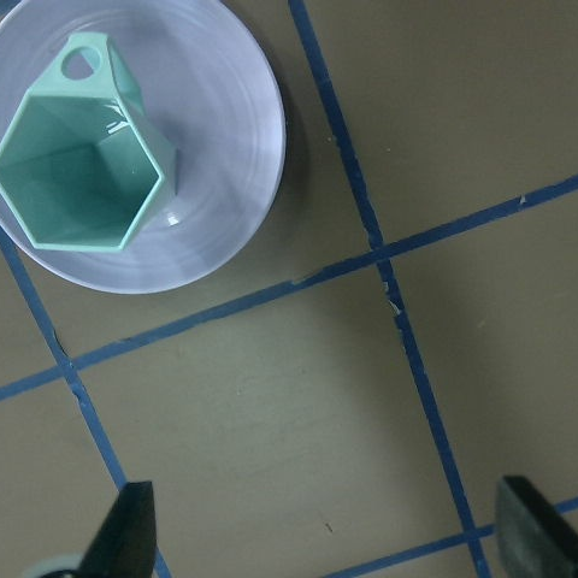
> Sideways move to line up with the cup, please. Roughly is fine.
14 centimeters to the left
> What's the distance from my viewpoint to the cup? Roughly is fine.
36 centimeters
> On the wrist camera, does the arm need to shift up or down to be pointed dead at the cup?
Up
